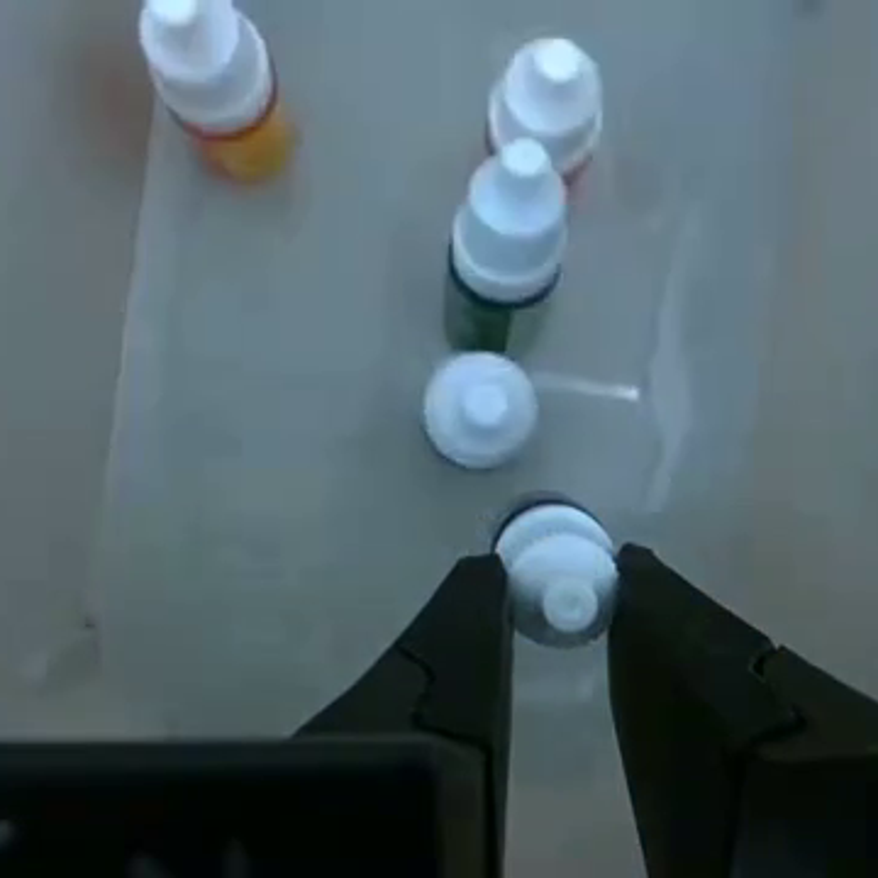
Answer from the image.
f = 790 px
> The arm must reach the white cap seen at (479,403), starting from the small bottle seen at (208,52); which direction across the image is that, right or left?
right
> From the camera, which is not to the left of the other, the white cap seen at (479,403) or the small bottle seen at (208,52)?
the white cap
